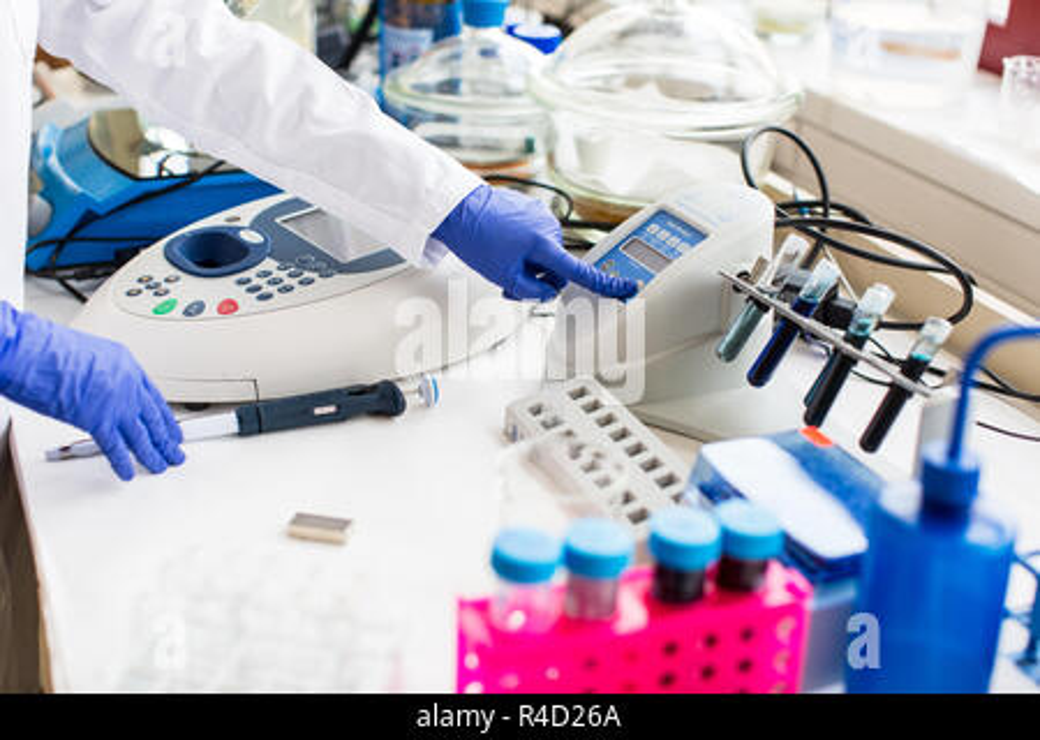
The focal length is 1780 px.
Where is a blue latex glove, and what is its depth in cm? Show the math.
Location: (521, 248)
Opposite edges: (451, 211), (629, 297)
Size in pixels = sqrt((629 - 451)^2 + (297 - 211)^2) = 198 px
Actual size ≈ 15.6 cm
Depth = focal length * actual size / size in pixels = 1780 * 15.6 / 198 = 140.2 cm
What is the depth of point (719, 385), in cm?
135.8
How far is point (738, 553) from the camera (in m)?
1.045
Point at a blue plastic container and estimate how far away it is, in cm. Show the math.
Location: (934, 572)
Opposite edges: (907, 692), (990, 336)
Size in pixels = sqrt((990 - 907)^2 + (692 - 336)^2) = 366 px
Actual size ≈ 21.2 cm
Depth = focal length * actual size / size in pixels = 1780 * 21.2 / 366 = 103.1 cm
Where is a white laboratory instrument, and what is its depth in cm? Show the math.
Location: (292, 306)
Opposite edges: (88, 306), (523, 311)
Size in pixels = sqrt((523 - 88)^2 + (311 - 306)^2) = 435 px
Actual size ≈ 33.8 cm
Depth = focal length * actual size / size in pixels = 1780 * 33.8 / 435 = 138.3 cm
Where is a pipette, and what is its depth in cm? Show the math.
Location: (287, 412)
Opposite edges: (47, 454), (435, 389)
Size in pixels = sqrt((435 - 47)^2 + (454 - 389)^2) = 393 px
Actual size ≈ 29.4 cm
Depth = focal length * actual size / size in pixels = 1780 * 29.4 / 393 = 133.2 cm
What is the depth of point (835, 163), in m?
1.831
